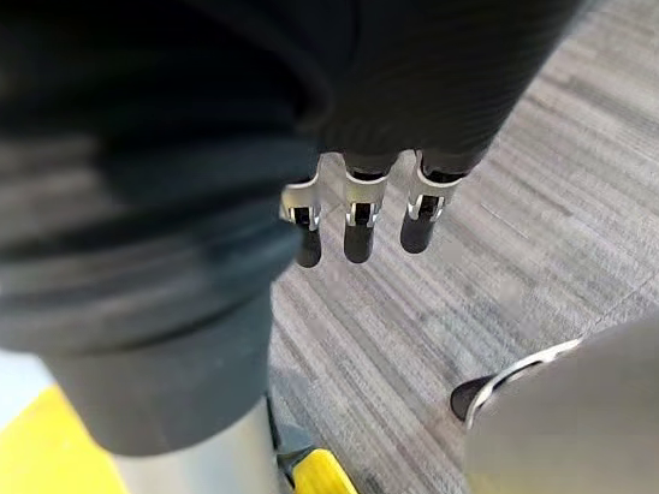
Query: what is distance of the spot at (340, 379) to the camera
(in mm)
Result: About 603 millimetres.
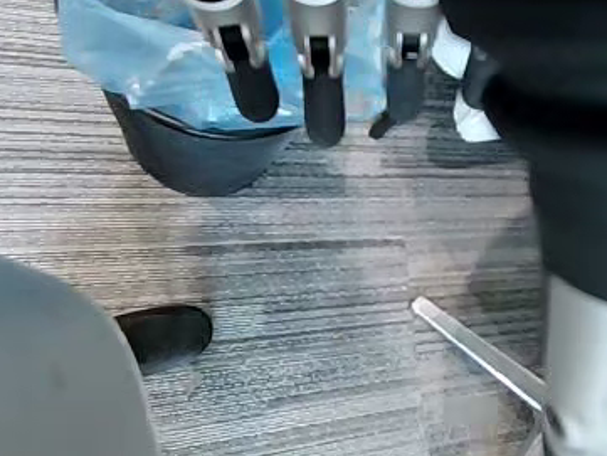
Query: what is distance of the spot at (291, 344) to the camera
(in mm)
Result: About 604 millimetres.
